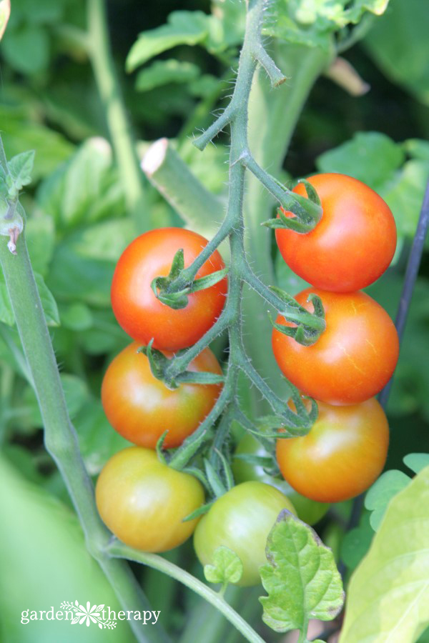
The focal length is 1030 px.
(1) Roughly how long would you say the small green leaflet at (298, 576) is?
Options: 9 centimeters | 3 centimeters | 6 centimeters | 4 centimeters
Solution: 3 centimeters
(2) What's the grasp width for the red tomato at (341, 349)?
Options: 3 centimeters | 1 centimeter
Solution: 3 centimeters
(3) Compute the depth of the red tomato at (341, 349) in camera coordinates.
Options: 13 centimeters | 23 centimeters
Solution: 23 centimeters
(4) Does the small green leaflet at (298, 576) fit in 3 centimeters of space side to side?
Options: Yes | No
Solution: Yes
